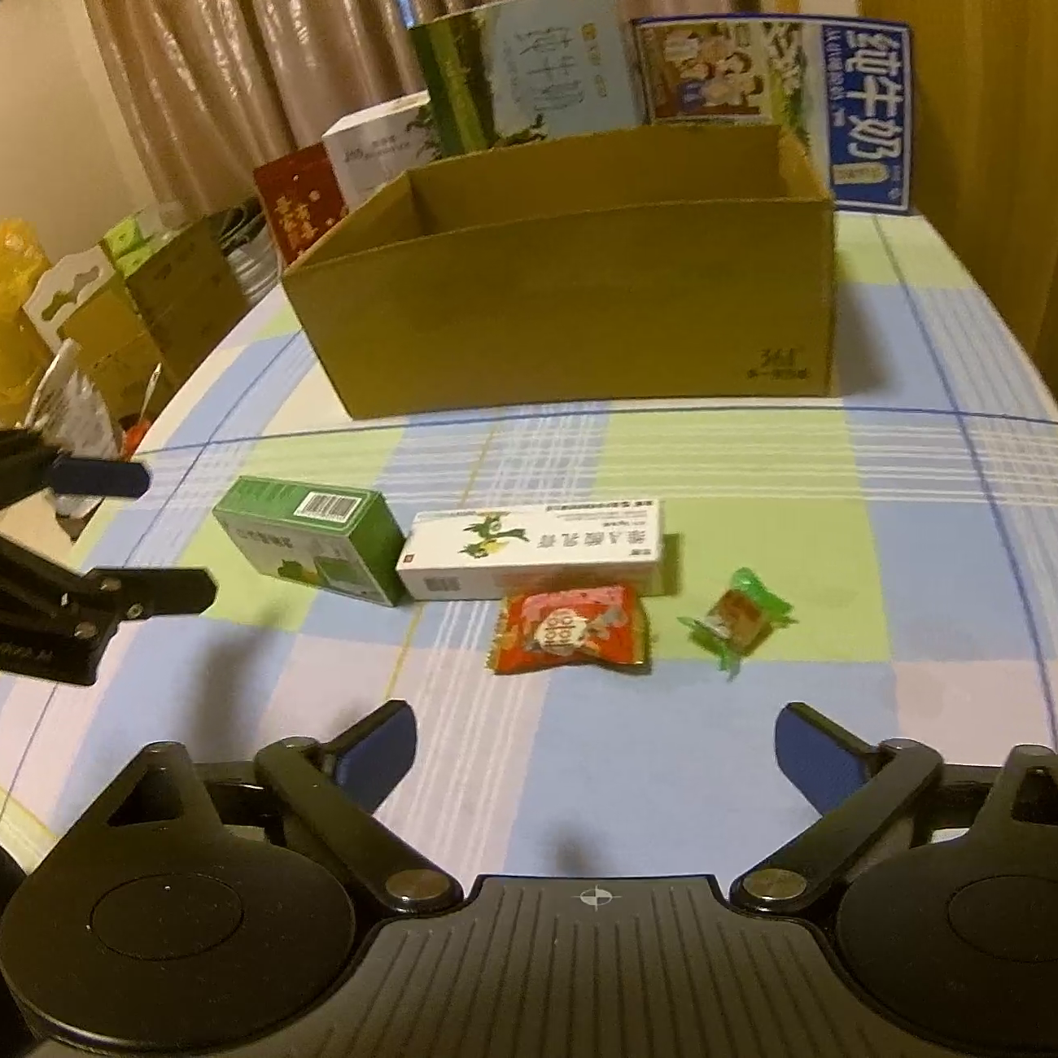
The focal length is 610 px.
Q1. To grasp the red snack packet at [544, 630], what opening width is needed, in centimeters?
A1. 3.2 cm

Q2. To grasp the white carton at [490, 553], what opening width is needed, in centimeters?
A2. 4.2 cm

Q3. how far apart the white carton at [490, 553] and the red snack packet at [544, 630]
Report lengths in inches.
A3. 1.9 in

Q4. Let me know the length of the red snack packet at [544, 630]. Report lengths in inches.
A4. 2.7 in

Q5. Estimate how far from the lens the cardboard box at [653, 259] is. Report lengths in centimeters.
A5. 29.7 cm

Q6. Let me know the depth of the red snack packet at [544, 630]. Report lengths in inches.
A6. 10.4 in

